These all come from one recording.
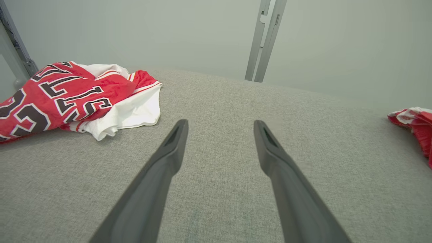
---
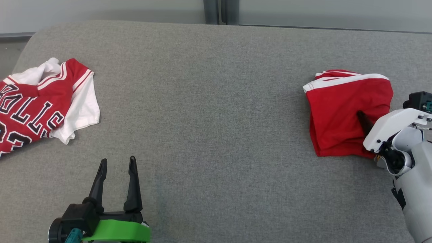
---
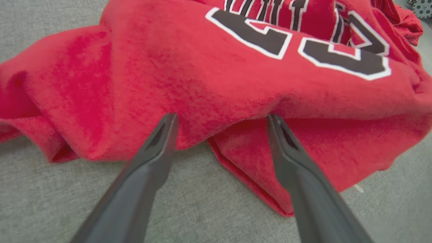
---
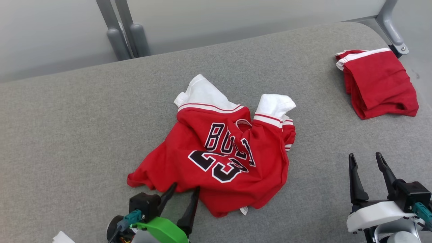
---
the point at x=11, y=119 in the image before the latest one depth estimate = 9.5 cm
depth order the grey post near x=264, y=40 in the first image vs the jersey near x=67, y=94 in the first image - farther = the grey post
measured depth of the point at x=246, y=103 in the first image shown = 31.1 cm
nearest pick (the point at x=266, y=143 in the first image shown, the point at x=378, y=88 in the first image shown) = the point at x=266, y=143 in the first image shown
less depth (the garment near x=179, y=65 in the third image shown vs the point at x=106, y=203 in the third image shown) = the point at x=106, y=203 in the third image shown
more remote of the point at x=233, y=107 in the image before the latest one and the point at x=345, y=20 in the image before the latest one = the point at x=345, y=20 in the image before the latest one
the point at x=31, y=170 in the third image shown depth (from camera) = 10.5 cm
